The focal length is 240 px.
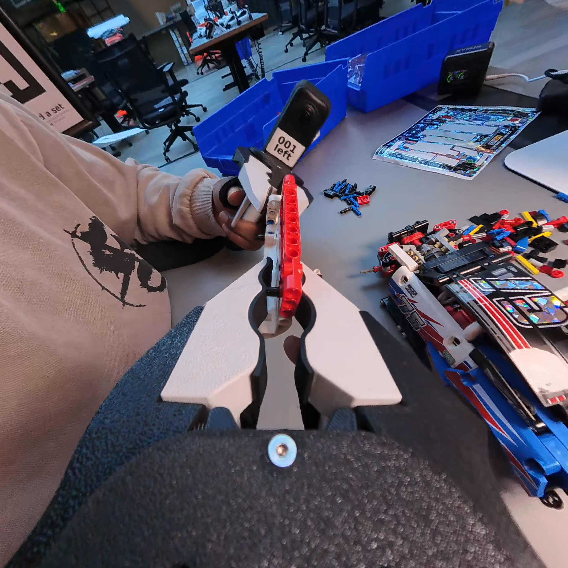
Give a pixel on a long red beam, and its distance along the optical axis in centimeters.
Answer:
(291, 243), 11.3 centimeters

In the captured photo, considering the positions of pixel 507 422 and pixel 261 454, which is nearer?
pixel 261 454

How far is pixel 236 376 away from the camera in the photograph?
69mm

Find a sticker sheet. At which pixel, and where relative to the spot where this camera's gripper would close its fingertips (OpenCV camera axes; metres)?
(455, 138), offset (0.277, -0.221, 0.233)

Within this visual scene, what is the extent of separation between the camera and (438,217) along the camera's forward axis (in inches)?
11.91

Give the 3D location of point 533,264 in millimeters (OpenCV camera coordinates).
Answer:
(241, -18, 230)

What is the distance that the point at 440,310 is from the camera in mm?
186

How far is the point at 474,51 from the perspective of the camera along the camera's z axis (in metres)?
0.424

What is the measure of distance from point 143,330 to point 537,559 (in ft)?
1.039

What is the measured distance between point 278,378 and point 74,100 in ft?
2.612

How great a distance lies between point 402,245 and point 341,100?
0.448m

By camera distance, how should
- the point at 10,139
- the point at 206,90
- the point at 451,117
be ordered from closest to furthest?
the point at 10,139 < the point at 451,117 < the point at 206,90

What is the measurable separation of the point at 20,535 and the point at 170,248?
1.072ft

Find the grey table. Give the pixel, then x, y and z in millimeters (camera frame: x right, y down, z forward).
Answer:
[338, 233], at (77, -71, 337)

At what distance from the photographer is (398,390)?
0.214 feet

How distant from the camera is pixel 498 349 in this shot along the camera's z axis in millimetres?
160

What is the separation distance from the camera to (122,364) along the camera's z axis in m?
0.240

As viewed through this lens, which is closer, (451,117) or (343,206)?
(343,206)

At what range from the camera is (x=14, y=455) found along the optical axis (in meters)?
0.153

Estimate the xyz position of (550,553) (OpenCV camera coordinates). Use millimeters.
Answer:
(151, 152, 135)
